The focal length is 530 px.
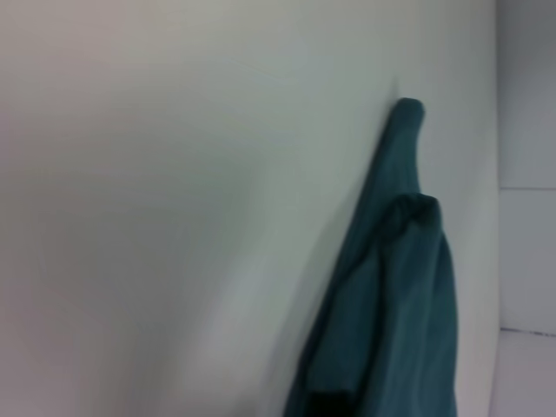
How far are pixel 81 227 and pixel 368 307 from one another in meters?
0.154

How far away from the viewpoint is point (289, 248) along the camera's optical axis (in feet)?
0.653

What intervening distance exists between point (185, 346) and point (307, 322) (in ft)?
0.275

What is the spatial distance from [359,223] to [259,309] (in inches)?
3.95

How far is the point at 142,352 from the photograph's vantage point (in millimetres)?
127

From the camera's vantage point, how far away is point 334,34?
0.230 meters

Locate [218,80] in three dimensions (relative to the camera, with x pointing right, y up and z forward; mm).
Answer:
(-15, 38, 151)

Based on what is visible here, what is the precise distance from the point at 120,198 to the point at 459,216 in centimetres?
52.0

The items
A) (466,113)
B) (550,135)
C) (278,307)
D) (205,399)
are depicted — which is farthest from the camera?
(550,135)

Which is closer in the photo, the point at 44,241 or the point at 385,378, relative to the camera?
the point at 44,241

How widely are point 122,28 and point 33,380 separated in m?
0.074

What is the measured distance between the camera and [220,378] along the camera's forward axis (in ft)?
0.522

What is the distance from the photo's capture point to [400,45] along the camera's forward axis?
329 millimetres

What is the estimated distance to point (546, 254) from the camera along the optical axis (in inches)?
40.07

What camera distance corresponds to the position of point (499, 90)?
0.896 metres

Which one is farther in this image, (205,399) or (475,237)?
(475,237)

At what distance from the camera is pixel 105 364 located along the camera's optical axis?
0.116 meters

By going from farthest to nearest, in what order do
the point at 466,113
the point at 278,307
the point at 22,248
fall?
the point at 466,113
the point at 278,307
the point at 22,248

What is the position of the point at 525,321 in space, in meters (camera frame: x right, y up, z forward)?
(0.526, -0.229, 1.111)

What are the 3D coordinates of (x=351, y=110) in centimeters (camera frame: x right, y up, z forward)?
(3.8, 4.9, 25.6)

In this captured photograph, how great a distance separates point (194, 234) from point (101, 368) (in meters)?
0.043

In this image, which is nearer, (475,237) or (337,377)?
(337,377)

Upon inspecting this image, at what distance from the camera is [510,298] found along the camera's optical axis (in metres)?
1.097
